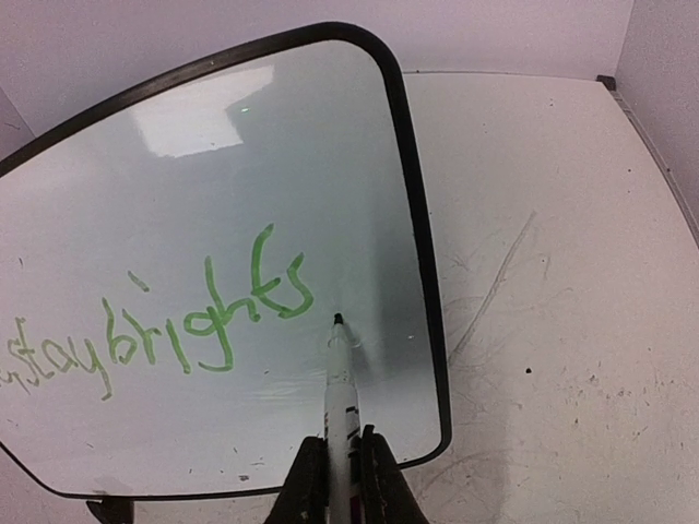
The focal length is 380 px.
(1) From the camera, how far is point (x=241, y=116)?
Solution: About 10.4 centimetres
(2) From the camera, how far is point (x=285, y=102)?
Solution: About 10.3 centimetres
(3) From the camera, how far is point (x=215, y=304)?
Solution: About 13.1 centimetres
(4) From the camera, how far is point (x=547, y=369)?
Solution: About 22.0 centimetres
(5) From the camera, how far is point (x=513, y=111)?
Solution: About 37.4 centimetres
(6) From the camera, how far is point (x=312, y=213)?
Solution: About 11.9 centimetres
